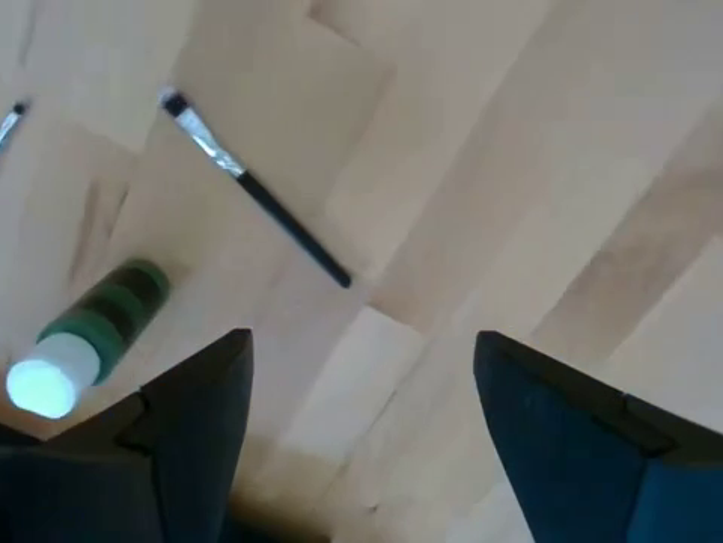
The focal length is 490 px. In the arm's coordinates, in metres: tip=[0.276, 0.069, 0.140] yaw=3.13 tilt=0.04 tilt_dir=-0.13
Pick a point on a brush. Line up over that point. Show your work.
Brush: at (258, 187)
Where the gripper would land: (357, 199)
Gap right in the image ≈ -0.051 m
Gap up in the image ≈ 0.006 m
Image right, in the arm's axes = (cos(yaw), sin(yaw)) = (cos(3.13), sin(3.13)) = (-1.000, 0.012)
Image up, in the arm's axes = (-sin(yaw), cos(yaw)) = (-0.012, -1.000)
Move = gap right × image right + gap up × image up = -0.051 × (-1.000, 0.012) + 0.006 × (-0.012, -1.000) = (0.051, -0.007) m
Goal = tip + move = (0.276, 0.069) + (0.051, -0.007) = (0.327, 0.062) m
Length of the move = √(0.051² + (-0.007)²) = 0.051 m
Lined up to begin with (within 0.02 m)? 0.051 ≥ 0.02, so no
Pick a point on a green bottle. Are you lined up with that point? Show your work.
Green bottle: at (92, 332)
Where the gripper would land: (357, 199)
Gap right in the image ≈ -0.112 m
Gap up in the image ≈ -0.042 m
Image right, in the arm's axes = (cos(yaw), sin(yaw)) = (cos(3.13), sin(3.13)) = (-1.000, 0.012)
Image up, in the arm's axes = (-sin(yaw), cos(yaw)) = (-0.012, -1.000)
Move = gap right × image right + gap up × image up = -0.112 × (-1.000, 0.012) + (-0.042) × (-0.012, -1.000) = (0.113, 0.041) m
Goal = tip + move = (0.276, 0.069) + (0.113, 0.041) = (0.389, 0.110) m
Length of the move = √(0.113² + 0.041²) = 0.120 m
Lined up (within 0.02 m)? 0.120 ≥ 0.02, so no
